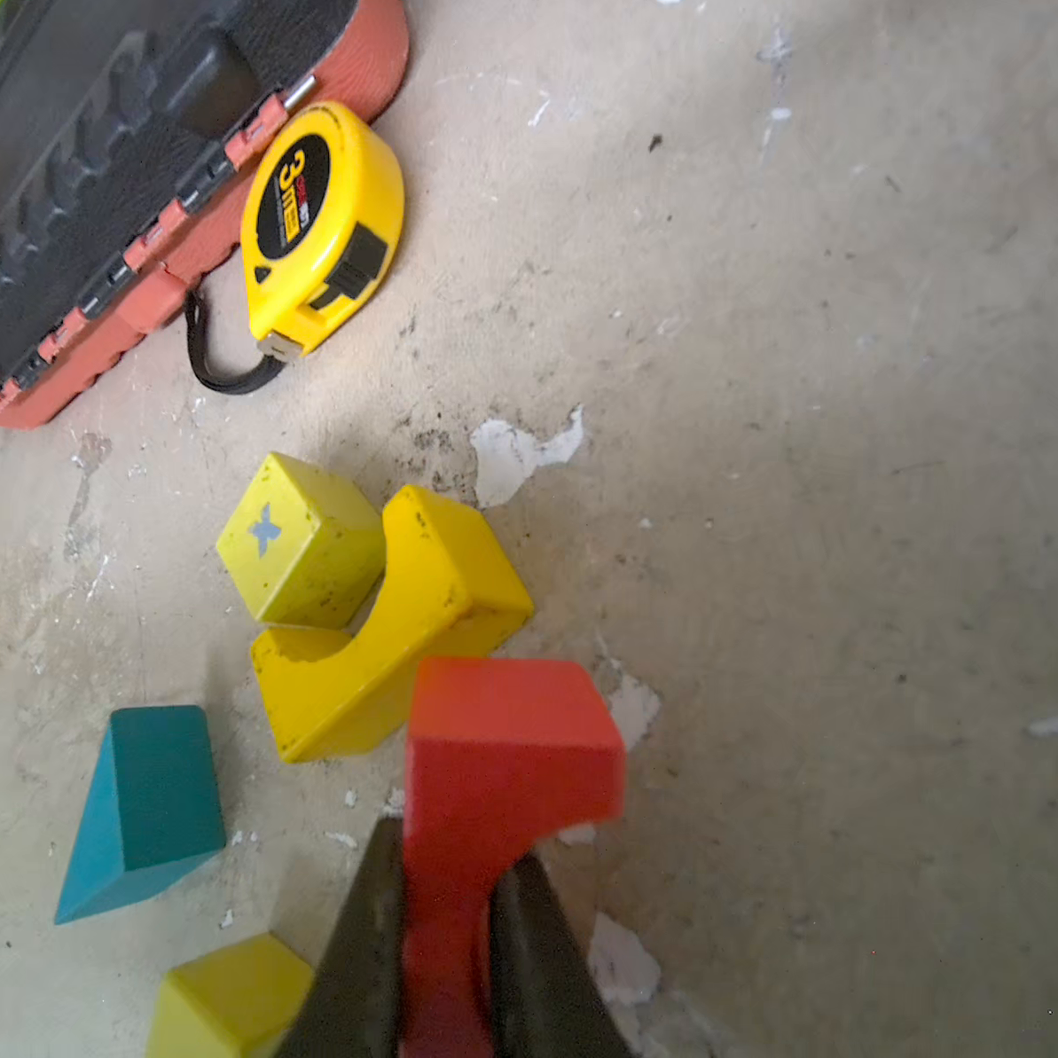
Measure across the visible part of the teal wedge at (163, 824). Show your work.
Actual span: about 3.9 cm
Opposite edges: (85, 803), (226, 842)
Apparent span = sqrt((226 - 85)^2 + (842 - 803)^2) = 146 px
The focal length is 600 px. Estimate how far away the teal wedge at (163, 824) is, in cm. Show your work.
Depth = focal length * actual span / apparent span = 600 * 3.9 / 146 = 16.0 cm
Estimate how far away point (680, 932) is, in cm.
10.4
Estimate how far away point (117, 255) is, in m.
0.217
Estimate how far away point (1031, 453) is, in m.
0.090
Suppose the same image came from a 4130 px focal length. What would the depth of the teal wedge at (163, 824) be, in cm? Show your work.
Depth = focal length * actual span / apparent span = 4130 * 3.9 / 146 = 110.3 cm
